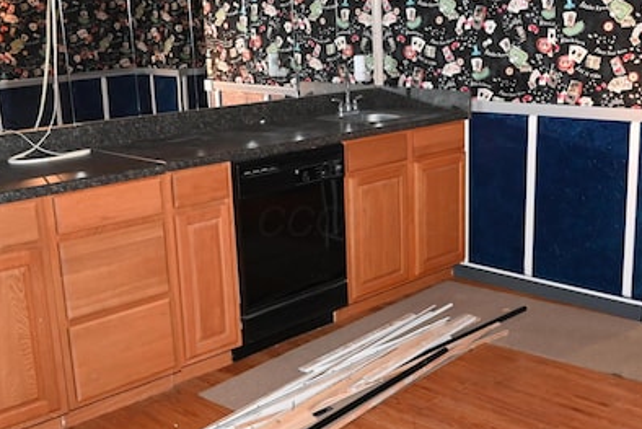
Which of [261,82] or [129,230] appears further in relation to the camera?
[261,82]

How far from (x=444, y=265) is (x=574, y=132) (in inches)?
41.5

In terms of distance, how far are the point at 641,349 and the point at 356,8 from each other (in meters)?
2.48

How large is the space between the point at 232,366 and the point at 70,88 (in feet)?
4.64

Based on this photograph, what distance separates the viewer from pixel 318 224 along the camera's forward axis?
391cm

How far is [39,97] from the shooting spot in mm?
3573

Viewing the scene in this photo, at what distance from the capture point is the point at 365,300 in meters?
4.23

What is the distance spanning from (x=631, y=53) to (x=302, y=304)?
1.94 meters

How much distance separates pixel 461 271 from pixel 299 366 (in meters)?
1.48

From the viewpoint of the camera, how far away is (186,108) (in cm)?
406

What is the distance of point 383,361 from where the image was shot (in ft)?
11.6

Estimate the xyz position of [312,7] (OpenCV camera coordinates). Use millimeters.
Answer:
(-49, -1177, 4690)

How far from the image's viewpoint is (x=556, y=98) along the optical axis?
4.11 meters

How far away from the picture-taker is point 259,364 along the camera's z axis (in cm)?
368

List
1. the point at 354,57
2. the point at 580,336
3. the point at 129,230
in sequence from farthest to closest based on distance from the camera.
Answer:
the point at 354,57
the point at 580,336
the point at 129,230

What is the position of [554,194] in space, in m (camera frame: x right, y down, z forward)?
(1.21, -0.10, 4.21)

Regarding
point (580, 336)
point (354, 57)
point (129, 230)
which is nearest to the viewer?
point (129, 230)

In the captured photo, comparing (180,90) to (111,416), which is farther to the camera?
(180,90)

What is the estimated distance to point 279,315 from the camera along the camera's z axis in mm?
3802

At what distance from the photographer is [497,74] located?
14.2ft

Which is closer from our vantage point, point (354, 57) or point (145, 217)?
point (145, 217)

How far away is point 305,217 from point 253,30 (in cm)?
116

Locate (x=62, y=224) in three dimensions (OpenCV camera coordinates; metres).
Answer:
(-0.93, 0.04, 3.01)
